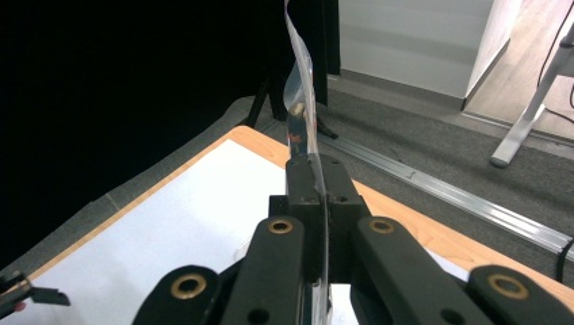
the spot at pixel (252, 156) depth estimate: 58 centimetres
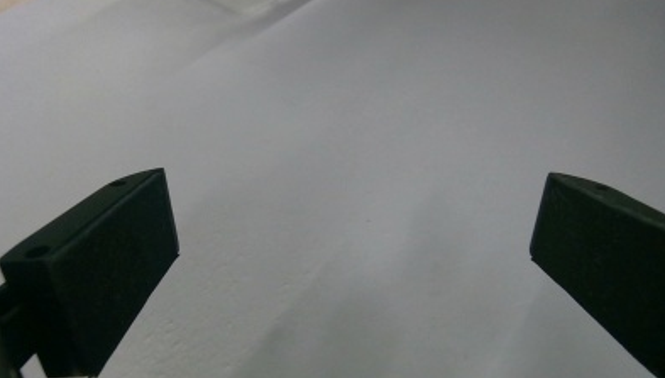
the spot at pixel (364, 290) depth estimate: 14 centimetres
